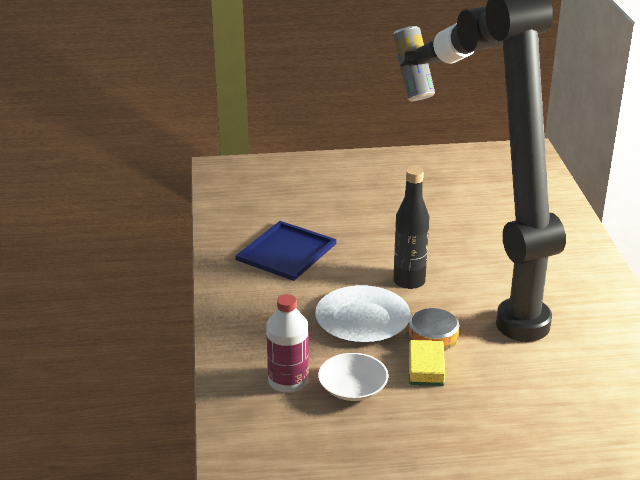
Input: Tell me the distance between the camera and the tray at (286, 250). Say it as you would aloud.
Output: Seven feet
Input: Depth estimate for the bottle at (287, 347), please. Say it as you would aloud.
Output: Five feet
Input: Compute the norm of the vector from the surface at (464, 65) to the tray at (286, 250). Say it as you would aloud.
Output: Nine feet
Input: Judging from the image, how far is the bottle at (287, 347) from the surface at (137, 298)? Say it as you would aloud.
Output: Five feet
